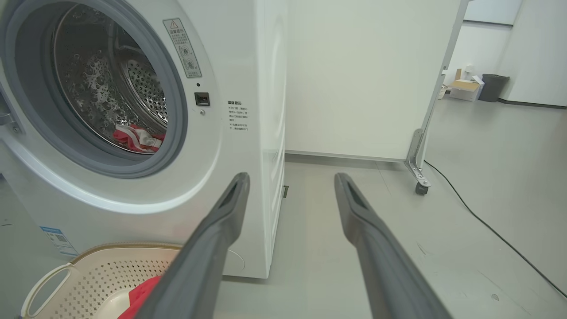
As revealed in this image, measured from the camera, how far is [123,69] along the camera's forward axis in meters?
0.631

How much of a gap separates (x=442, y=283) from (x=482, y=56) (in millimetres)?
2860

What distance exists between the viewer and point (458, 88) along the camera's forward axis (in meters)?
2.308

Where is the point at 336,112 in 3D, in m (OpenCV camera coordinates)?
(0.220, -0.179, 0.887)

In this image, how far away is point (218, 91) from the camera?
11.67 inches

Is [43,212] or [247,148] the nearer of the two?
[247,148]

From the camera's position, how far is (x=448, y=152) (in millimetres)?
1209

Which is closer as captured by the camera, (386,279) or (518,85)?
(386,279)

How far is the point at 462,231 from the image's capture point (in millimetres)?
699

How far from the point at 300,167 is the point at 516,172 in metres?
1.076

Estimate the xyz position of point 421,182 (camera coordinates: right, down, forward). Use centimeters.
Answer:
(54.2, 10.1, 84.7)

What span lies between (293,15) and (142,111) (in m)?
0.572

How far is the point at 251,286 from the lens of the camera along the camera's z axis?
51.6 cm

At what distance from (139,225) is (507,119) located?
2.583m

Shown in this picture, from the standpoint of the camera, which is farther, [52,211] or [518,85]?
[518,85]

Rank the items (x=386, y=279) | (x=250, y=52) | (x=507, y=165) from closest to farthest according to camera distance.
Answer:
(x=386, y=279), (x=250, y=52), (x=507, y=165)

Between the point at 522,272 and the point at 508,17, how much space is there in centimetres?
287.8

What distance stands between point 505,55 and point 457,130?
1648 millimetres

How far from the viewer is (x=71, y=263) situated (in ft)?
1.314

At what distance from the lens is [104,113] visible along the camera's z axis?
544 mm

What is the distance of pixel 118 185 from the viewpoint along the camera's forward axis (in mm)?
420

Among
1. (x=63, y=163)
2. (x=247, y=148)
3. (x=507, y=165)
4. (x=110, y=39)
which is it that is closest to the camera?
(x=247, y=148)

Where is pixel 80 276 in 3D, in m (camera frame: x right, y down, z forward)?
(-0.402, 0.239, 0.415)
